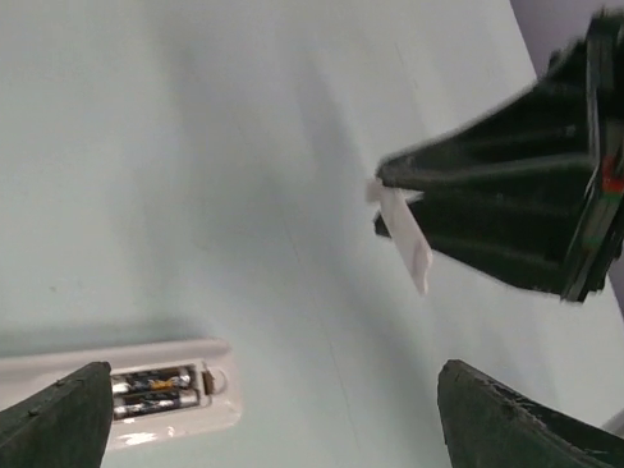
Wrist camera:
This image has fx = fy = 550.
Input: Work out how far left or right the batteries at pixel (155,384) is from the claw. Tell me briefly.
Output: Roughly 60 mm left for the batteries at pixel (155,384).
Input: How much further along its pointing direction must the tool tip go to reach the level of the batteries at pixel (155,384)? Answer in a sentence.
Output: I'd say 62 mm.
